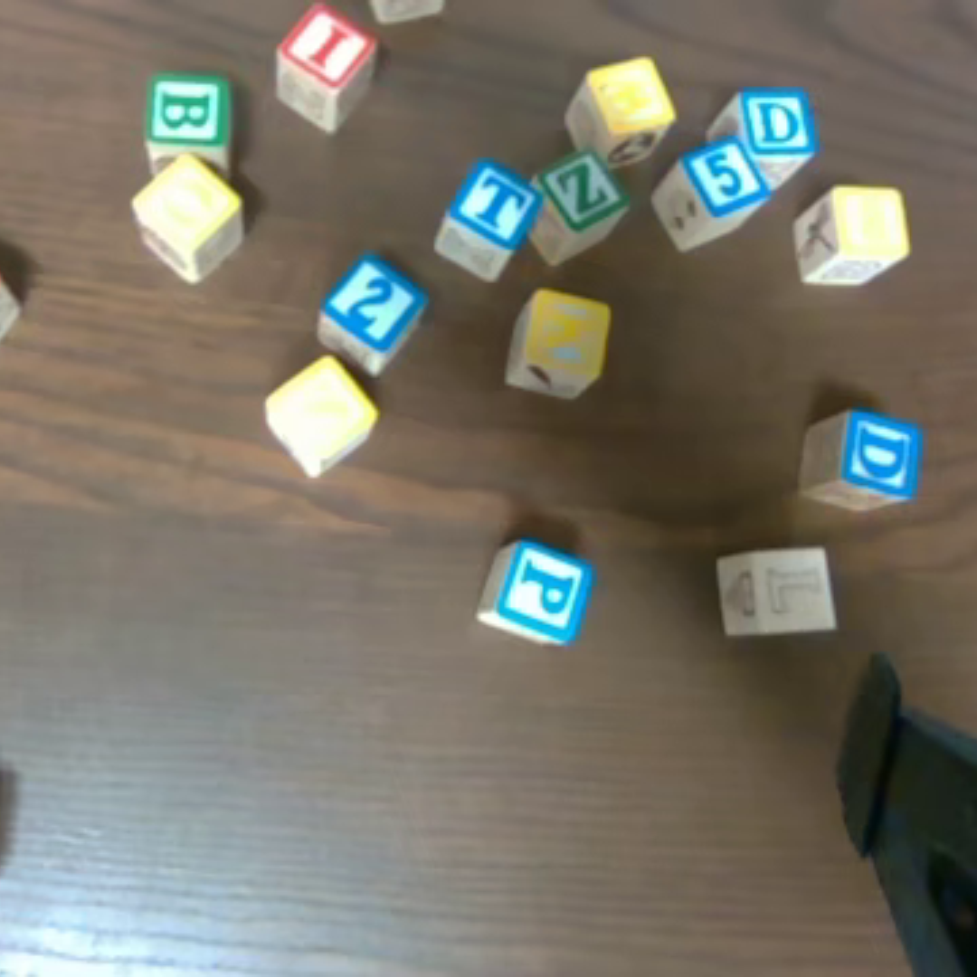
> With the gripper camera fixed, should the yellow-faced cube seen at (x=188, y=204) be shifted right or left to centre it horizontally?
Right
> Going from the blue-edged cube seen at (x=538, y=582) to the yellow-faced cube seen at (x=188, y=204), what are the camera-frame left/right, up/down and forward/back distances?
Left by 5.1 inches, up by 5.5 inches, forward by 0.5 inches
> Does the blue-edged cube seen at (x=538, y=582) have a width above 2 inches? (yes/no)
No
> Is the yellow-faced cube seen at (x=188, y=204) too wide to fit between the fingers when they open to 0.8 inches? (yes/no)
Yes
